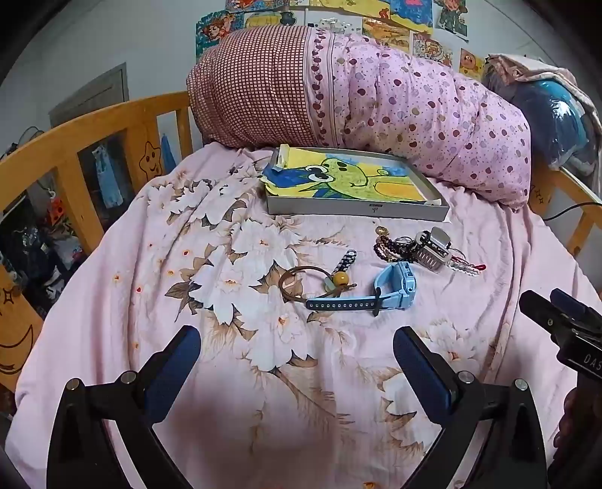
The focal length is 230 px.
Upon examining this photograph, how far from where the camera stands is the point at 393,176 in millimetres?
514

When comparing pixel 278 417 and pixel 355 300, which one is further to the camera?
pixel 355 300

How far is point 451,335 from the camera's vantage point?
20.9 centimetres

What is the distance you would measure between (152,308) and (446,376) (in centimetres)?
25.5

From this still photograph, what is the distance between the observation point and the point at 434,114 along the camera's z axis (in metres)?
0.40

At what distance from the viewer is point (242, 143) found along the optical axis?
60.9 centimetres

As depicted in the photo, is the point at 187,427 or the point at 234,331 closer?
the point at 187,427

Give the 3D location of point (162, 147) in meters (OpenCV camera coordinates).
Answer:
(-0.771, -0.655, 1.042)

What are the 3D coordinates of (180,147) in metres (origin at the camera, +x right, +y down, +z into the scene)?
(-0.349, -0.340, 0.565)

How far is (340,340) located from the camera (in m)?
0.20

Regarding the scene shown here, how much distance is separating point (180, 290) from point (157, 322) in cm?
4.9

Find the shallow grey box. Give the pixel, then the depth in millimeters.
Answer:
(354, 211), 375 millimeters

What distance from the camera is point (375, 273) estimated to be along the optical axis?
0.908 feet

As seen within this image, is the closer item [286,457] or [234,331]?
[286,457]

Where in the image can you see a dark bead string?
[391, 250]

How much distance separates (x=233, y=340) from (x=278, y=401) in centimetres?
7.3

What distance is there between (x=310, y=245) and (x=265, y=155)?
365 mm

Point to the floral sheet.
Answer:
(233, 395)

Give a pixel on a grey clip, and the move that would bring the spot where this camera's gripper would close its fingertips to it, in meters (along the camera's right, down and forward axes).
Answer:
[433, 250], offset (0.188, -0.050, 0.150)

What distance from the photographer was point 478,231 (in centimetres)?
36.5

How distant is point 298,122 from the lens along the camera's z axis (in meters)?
0.51

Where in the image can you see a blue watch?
[393, 288]

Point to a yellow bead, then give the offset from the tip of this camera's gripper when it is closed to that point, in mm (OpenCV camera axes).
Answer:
(341, 279), offset (49, -15, 121)
